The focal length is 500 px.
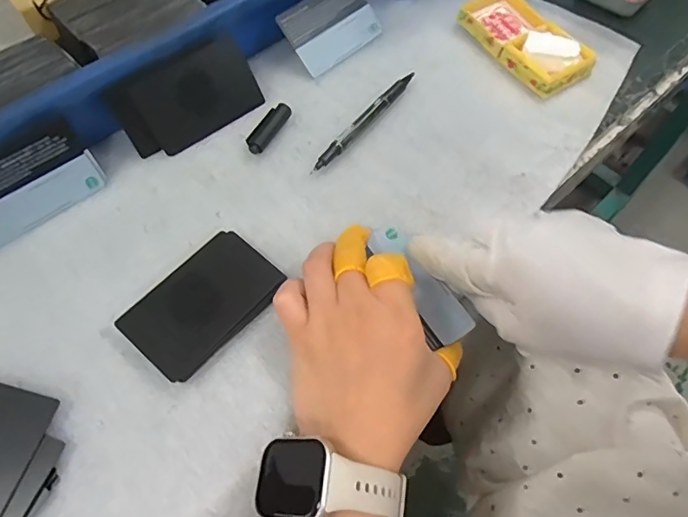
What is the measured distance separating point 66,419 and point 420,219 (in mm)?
241

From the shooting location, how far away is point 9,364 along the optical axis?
282mm

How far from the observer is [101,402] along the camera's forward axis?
0.902 ft

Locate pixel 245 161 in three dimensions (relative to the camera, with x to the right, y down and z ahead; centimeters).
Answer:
(-7.0, -6.9, 35.9)

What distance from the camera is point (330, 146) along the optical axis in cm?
35.6

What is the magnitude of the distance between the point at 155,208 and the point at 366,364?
186 mm

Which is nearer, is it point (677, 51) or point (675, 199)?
point (677, 51)

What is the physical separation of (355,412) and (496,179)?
0.647 feet

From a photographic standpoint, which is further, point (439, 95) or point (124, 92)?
point (439, 95)

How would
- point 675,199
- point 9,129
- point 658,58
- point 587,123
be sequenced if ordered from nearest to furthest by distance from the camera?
point 9,129, point 587,123, point 658,58, point 675,199

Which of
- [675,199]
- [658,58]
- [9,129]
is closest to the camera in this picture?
[9,129]

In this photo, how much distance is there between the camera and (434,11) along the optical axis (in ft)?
1.46

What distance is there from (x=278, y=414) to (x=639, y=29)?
0.44 m

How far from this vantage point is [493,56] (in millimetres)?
416

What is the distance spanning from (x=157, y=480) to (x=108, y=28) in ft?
0.96

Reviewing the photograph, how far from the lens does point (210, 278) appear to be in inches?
11.82

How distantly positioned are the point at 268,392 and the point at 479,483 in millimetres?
287

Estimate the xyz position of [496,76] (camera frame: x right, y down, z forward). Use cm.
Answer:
(12.4, -14.7, 40.7)

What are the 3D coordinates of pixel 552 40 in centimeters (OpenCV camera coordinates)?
(16.3, -17.1, 39.2)

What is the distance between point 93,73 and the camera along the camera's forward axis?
0.32m

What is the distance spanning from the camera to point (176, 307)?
29.2cm

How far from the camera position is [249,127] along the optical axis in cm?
37.1

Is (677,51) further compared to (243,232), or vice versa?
(677,51)
